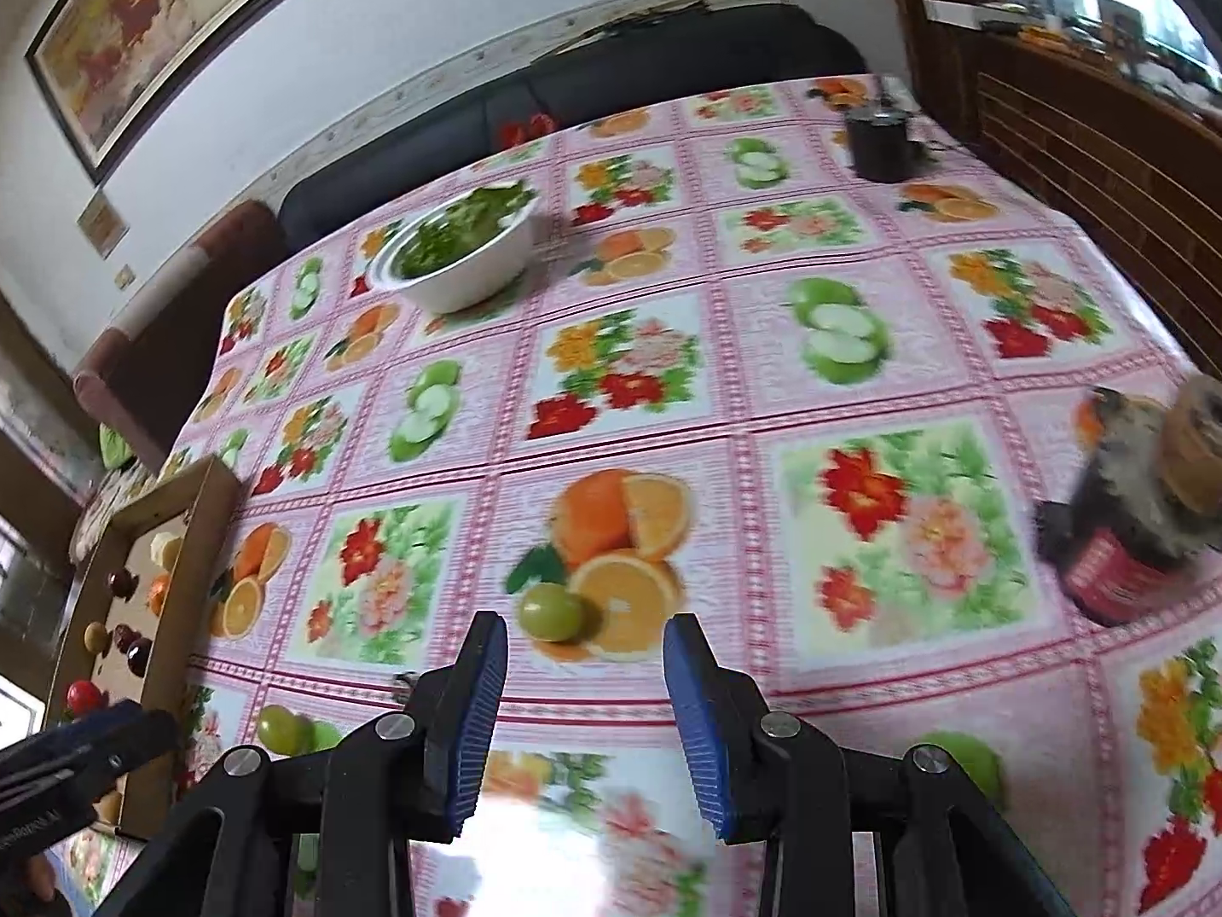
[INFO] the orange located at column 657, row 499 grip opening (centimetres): 2.6
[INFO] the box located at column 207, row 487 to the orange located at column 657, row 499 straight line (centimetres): 33.6
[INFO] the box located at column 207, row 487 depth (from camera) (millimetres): 330
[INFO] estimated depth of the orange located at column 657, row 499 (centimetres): 22.0
